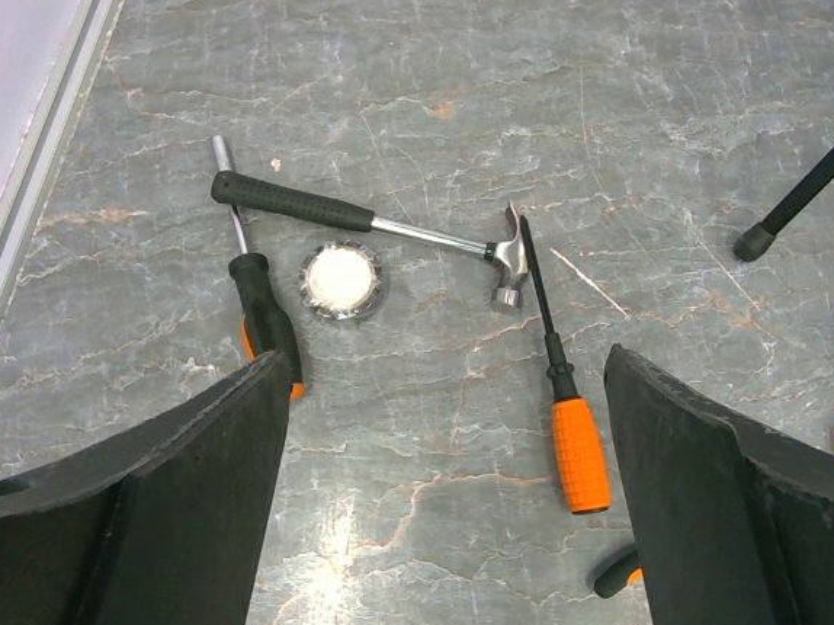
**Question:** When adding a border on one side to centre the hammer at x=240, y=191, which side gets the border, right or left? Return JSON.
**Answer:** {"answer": "left"}

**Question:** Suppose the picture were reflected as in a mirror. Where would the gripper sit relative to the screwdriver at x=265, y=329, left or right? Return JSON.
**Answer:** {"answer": "left"}

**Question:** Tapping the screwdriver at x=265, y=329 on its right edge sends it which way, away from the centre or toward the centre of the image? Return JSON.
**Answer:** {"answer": "away from the centre"}

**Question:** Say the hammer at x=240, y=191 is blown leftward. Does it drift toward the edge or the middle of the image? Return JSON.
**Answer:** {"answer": "the edge"}

